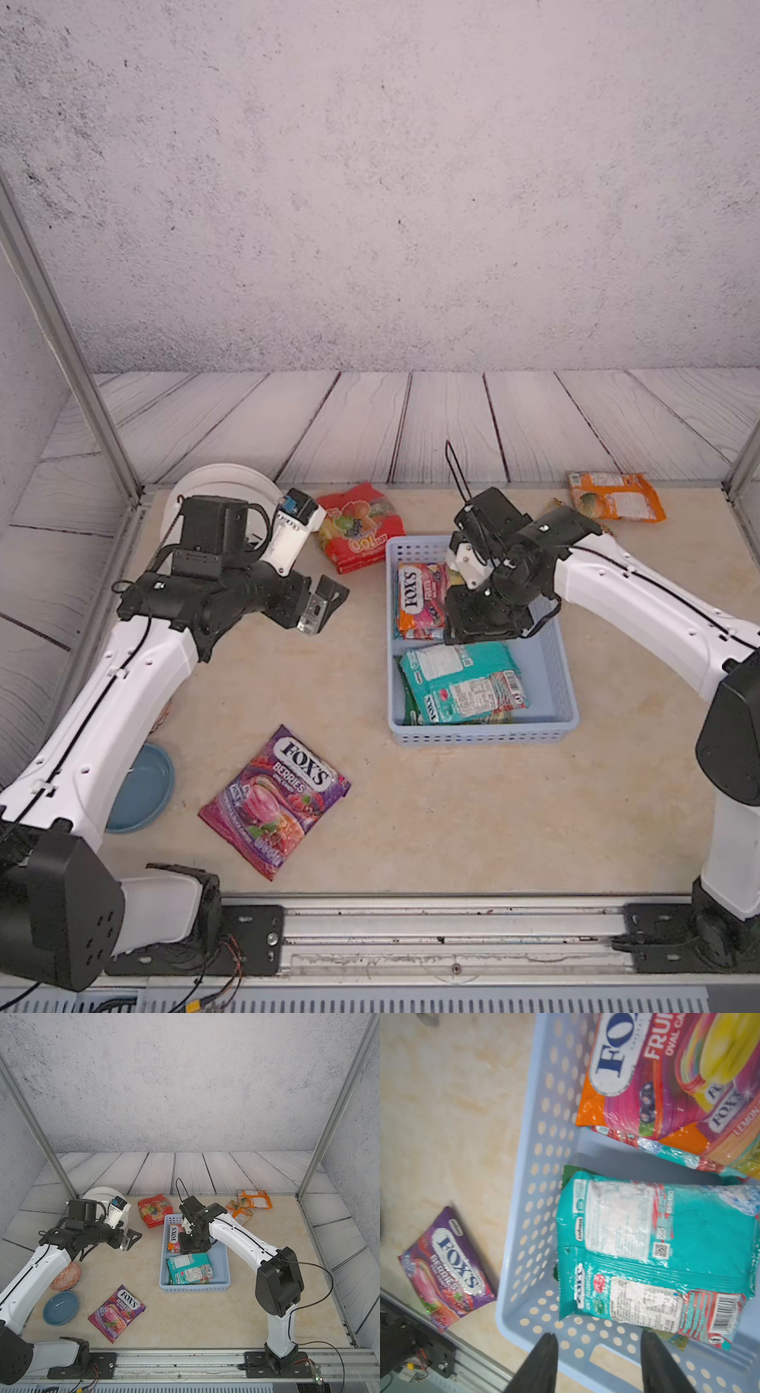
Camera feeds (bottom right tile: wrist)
[request] left/right distance from the fingertips to the teal candy bag @ <662, 1240>
[1] left 46 mm
[2] right 46 mm
[reply] [2] right 46 mm
[request] Given the gripper's current pointing direction, how far ahead of the fingertips is the teal candy bag @ <662, 1240>?
[1] 73 mm
[2] 112 mm
[reply] [1] 73 mm
